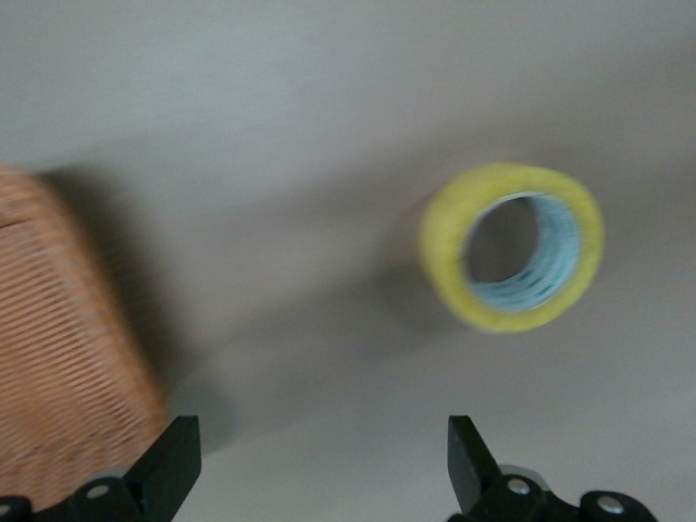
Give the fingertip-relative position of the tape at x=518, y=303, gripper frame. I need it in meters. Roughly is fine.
0.13 to the right; 0.02 up; 0.13 forward

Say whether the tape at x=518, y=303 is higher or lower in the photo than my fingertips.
Higher

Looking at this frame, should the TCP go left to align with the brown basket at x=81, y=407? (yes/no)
Yes

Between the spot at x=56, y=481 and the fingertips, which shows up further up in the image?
The fingertips

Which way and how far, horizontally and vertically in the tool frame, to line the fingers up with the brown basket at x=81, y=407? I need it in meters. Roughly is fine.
0.20 to the left; 0.06 down

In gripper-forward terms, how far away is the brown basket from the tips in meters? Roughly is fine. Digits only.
0.16

